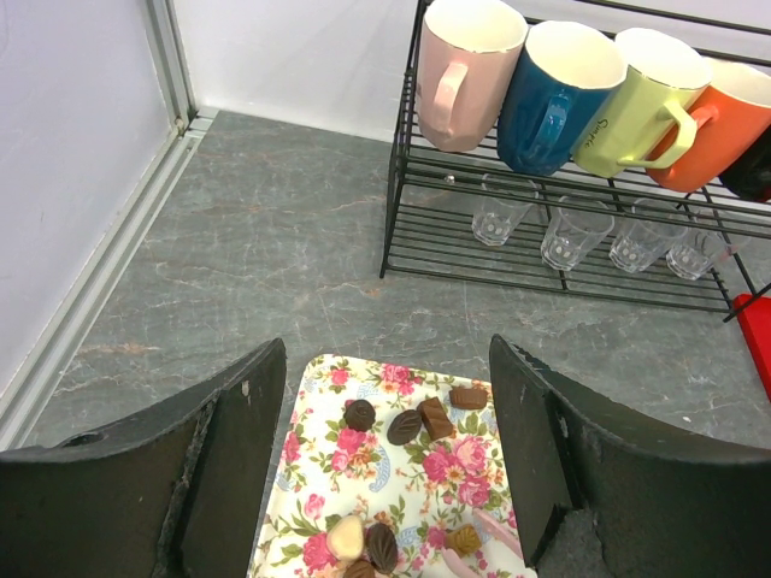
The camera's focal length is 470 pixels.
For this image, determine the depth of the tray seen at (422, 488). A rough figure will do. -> As far as I can tell, the tray seen at (422, 488) is 40 centimeters from the camera.
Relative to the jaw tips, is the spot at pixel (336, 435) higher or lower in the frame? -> The spot at pixel (336, 435) is lower in the frame.
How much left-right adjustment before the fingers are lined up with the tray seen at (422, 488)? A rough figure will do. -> The lateral offset of the tray seen at (422, 488) from the gripper fingertips is 3 centimeters right.
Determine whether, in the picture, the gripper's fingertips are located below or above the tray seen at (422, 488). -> In the picture, the gripper's fingertips are above the tray seen at (422, 488).
